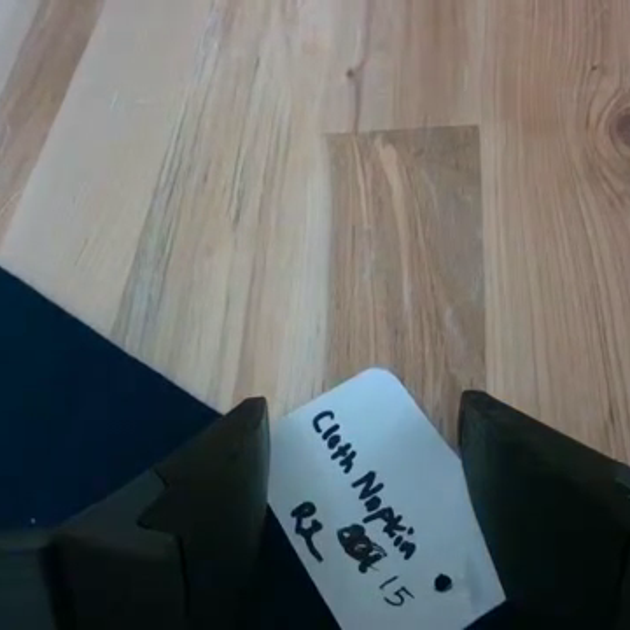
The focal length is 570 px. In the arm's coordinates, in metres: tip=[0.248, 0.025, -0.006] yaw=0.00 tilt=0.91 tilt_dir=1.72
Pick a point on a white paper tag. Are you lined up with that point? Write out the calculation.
White paper tag: at (366, 482)
Going straight down, the gripper lands at: (362, 425)
Offset right in the image ≈ 0.000 m
Offset up in the image ≈ -0.011 m
Image right, in the arm's axes = (cos(yaw), sin(yaw)) = (cos(0.00), sin(0.00)) = (1.000, 0.000)
Image up, in the arm's axes = (-sin(yaw), cos(yaw)) = (0.000, 1.000)
Move = offset right × image right + offset up × image up = 0.000 × (1.000, 0.000) + (-0.011) × (0.000, 1.000) = (0.000, -0.011) m
New position = tip + move = (0.248, 0.025) + (0.000, -0.011) = (0.248, 0.014) m
Distance to move = √(0.000² + (-0.011)²) = 0.011 m
Lined up (within 0.02 m)? 0.011 < 0.02, so yes
